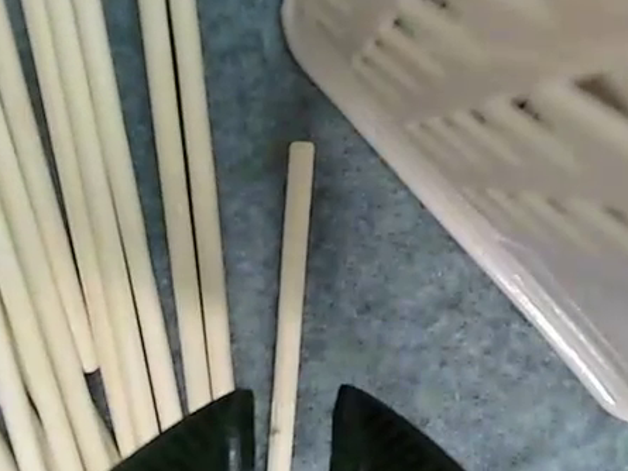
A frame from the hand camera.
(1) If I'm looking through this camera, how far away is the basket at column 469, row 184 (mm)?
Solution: 133
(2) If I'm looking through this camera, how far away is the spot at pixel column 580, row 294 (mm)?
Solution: 137
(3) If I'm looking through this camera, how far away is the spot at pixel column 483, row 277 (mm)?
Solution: 140
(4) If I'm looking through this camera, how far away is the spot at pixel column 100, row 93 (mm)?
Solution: 124
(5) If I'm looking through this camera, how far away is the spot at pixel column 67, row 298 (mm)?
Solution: 134
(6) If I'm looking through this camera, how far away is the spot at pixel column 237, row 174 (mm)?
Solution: 132
